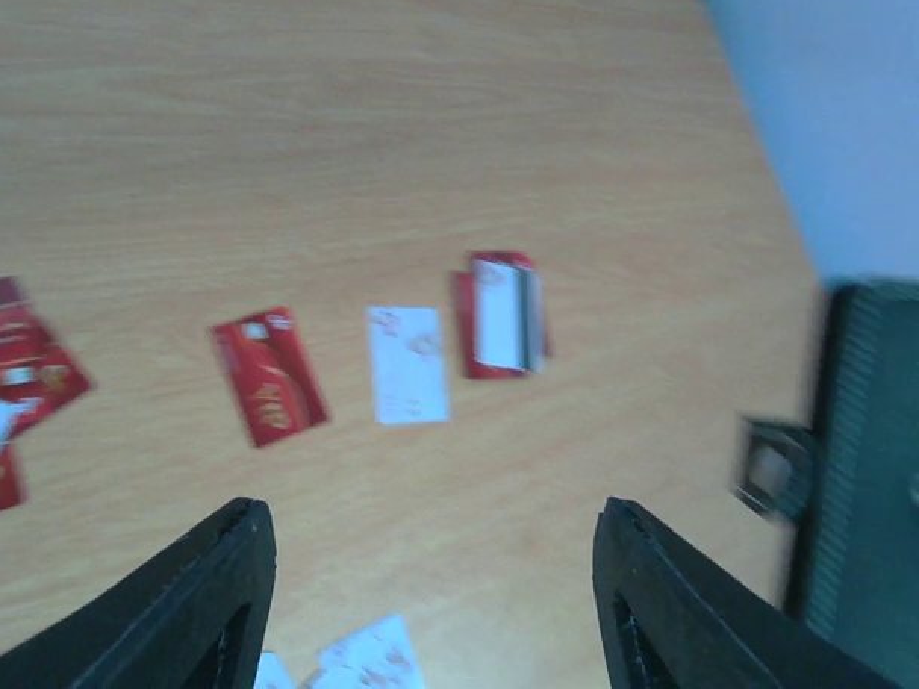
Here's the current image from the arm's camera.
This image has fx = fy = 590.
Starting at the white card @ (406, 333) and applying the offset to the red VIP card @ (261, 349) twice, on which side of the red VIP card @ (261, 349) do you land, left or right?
left
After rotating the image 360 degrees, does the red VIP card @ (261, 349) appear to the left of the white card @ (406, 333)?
yes
